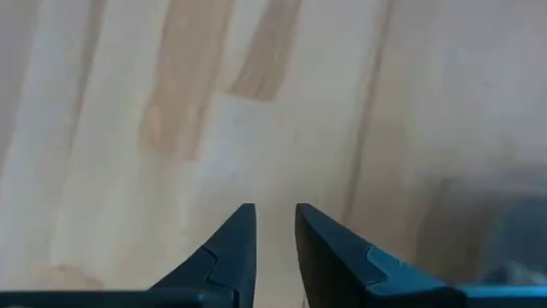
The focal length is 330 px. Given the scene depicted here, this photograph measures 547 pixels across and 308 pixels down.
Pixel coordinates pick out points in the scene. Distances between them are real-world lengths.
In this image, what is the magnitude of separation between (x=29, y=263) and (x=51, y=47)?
0.150 m

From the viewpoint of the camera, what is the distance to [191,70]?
22.1 cm

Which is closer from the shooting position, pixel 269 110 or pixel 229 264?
pixel 229 264

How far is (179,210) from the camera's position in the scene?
0.705 feet

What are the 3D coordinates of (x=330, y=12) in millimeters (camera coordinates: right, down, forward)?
(37, -91, 222)

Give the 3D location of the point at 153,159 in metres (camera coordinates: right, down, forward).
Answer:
(-0.080, 0.004, 0.217)

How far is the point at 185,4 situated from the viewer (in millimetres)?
224

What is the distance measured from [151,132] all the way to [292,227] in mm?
112

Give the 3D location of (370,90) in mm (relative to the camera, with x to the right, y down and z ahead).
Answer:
(62, -40, 218)

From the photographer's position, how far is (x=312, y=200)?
215 mm

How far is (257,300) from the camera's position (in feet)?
0.692

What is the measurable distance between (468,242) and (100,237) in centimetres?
23.8

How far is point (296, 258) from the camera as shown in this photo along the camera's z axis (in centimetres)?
21.3

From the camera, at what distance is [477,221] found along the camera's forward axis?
213 mm

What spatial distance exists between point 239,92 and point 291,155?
0.175ft

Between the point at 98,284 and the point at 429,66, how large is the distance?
260mm

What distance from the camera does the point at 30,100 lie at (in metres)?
0.221

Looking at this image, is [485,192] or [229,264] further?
[485,192]

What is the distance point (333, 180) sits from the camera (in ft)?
0.706

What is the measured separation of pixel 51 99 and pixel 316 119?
7.14 inches

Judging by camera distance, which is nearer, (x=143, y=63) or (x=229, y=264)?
(x=229, y=264)
